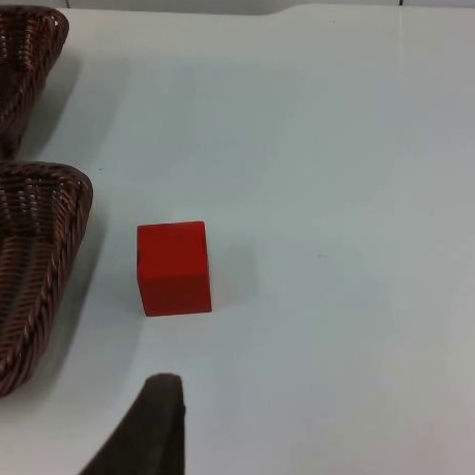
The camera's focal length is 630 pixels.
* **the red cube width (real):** 4.8 centimetres.
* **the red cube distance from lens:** 43.7 centimetres.
